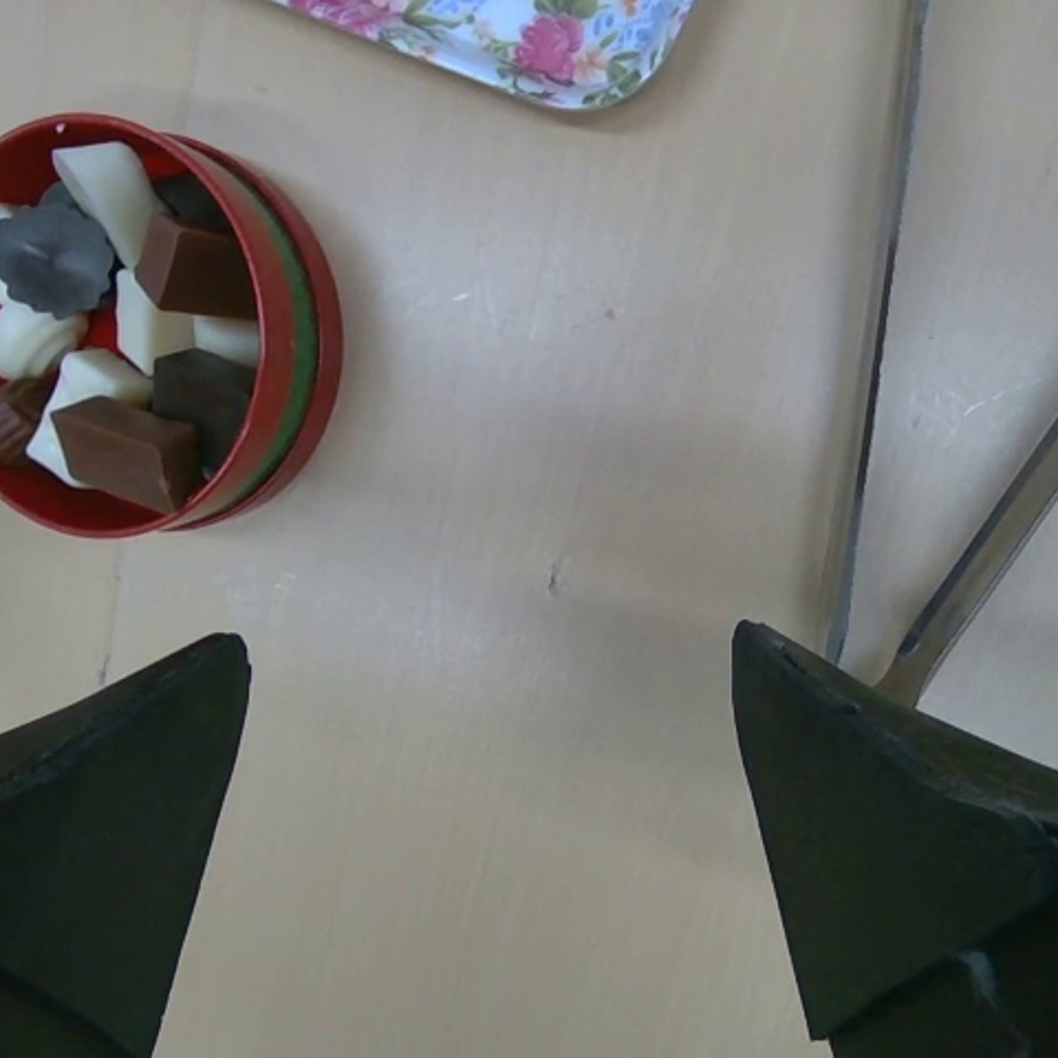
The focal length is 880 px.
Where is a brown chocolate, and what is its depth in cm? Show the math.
Location: (124, 450)
Edge pixels: (57, 430), (200, 476)
Size in the image = sqrt((200 - 57)^2 + (476 - 430)^2) = 150 px
Physical size ≈ 3.8 cm
Depth = focal length * physical size / size in the image = 880 * 3.8 / 150 = 22.3 cm
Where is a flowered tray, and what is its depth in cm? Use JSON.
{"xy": [560, 54], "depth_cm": 21.3}
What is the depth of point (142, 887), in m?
0.11
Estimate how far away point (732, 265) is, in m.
0.21
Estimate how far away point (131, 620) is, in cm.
28.1
